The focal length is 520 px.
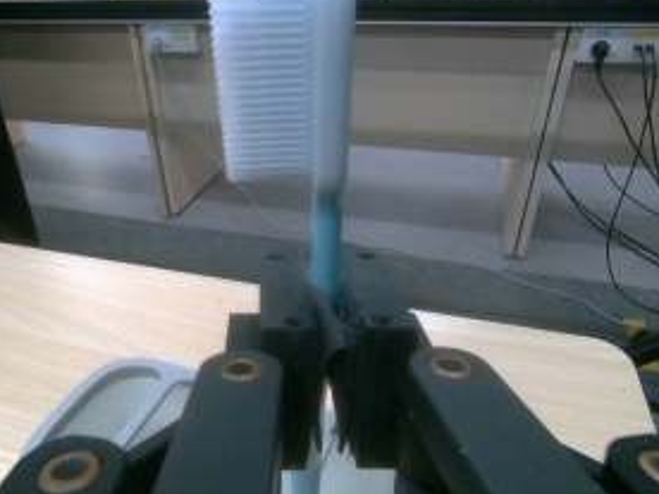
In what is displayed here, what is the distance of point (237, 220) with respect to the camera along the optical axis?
6.153 feet

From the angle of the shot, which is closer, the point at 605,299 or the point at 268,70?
the point at 268,70

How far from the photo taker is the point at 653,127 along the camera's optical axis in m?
1.360

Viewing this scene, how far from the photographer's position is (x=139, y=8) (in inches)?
47.29

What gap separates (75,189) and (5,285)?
71.74 inches

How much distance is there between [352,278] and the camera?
9.2 centimetres

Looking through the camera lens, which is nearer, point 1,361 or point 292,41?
point 292,41

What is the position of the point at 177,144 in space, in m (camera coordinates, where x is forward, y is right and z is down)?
(1.788, -0.537, -0.363)

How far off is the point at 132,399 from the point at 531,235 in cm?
175.1

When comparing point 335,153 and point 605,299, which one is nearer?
point 335,153

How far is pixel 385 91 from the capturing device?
1517 mm

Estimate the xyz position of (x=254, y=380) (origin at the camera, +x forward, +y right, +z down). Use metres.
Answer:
(0.068, -0.010, 0.018)

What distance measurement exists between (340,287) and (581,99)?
1474 mm

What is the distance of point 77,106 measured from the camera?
172.9 centimetres

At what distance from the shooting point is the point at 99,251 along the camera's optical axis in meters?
1.704

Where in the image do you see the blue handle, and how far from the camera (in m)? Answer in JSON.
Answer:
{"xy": [325, 244], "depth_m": 0.090}

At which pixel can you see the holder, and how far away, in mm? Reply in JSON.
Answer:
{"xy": [111, 404], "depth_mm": 232}

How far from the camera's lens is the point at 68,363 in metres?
0.386

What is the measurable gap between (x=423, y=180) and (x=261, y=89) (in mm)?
2124
